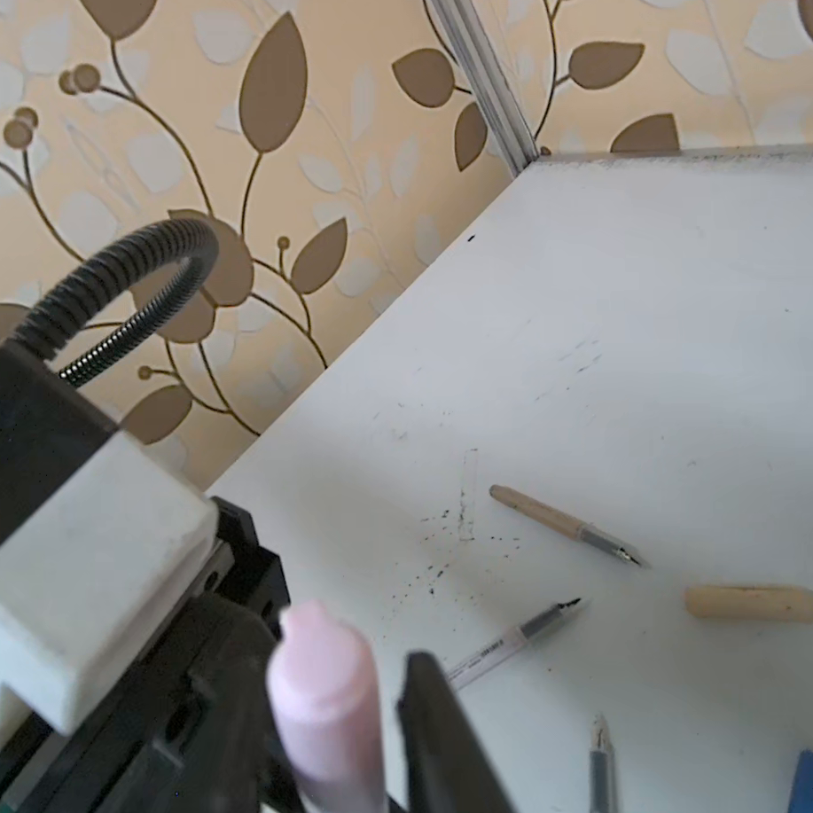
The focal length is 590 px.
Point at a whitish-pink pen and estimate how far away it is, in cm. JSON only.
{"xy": [512, 642], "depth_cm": 36.7}
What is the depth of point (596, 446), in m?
0.44
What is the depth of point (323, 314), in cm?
82.3
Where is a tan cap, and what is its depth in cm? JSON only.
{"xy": [752, 605], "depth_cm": 30.7}
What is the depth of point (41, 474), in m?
0.09
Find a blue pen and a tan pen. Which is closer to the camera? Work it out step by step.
Blue pen: pixel (605, 808), depth ≈ 28.6 cm
Tan pen: pixel (567, 526), depth ≈ 39.9 cm
Compare the depths: 28.6 < 39.9
Closer: blue pen
